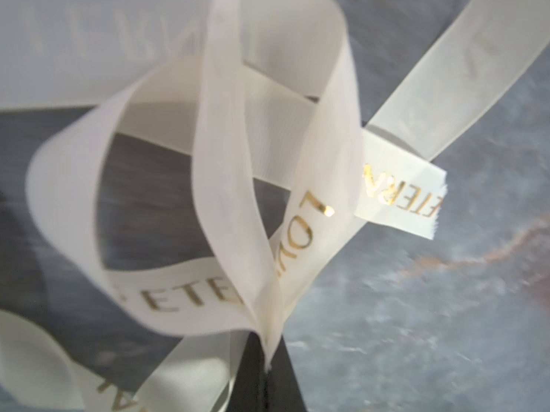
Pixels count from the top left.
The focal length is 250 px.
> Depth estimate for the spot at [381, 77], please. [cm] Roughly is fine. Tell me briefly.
Depth: 8 cm.
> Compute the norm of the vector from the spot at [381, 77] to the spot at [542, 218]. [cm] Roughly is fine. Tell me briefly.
~13 cm
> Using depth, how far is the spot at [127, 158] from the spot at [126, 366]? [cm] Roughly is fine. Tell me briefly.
Approximately 7 cm.
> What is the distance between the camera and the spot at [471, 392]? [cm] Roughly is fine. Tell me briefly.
18 cm from the camera.
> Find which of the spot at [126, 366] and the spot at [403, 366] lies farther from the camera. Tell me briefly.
The more distant is the spot at [403, 366].
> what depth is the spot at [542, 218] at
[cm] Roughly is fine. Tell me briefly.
Approximately 14 cm.
